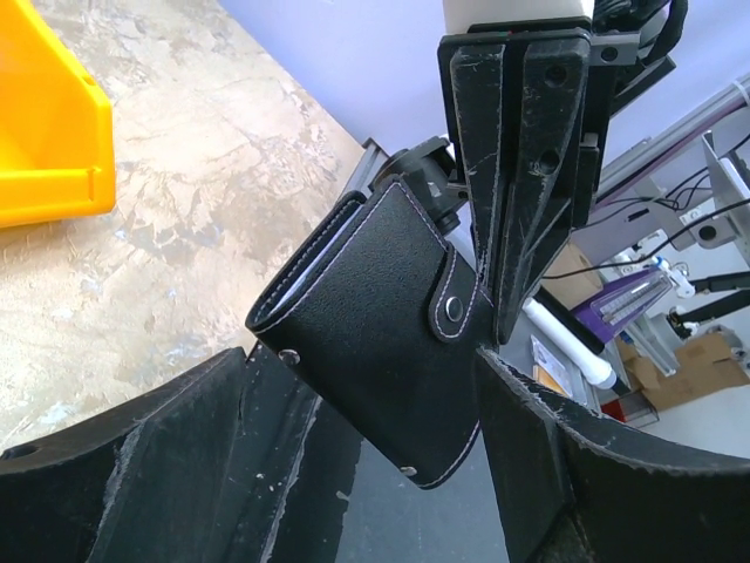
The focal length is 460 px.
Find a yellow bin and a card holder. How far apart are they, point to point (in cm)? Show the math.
Yellow bin: at (55, 112), depth ≈ 27.5 cm
Card holder: at (373, 313), depth ≈ 15.5 cm
Offset across the image ≈ 22.7 cm
Depth offset = 27.5 − 15.5 = 12.0 cm
Total distance = √(offset across the image² + depth offset²) = √(22.7² + 12.0²) = 25.7 cm
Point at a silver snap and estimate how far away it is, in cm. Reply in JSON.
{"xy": [454, 307], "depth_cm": 17.5}
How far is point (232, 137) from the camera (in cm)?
47.6
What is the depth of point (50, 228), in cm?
28.4
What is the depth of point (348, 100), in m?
0.70
